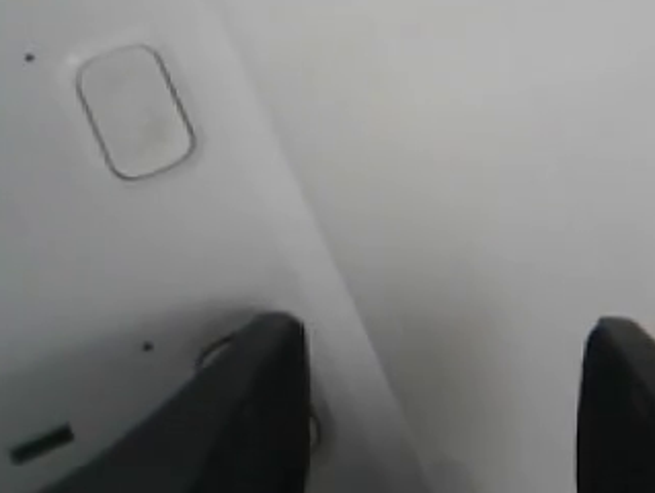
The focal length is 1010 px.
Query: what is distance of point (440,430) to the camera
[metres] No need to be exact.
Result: 0.15
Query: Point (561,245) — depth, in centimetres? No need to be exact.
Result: 16
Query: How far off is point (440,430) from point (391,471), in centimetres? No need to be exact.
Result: 3
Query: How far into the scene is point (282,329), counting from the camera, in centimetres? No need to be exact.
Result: 11
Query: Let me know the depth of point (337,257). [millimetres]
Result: 157
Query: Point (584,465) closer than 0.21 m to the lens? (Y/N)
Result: Y
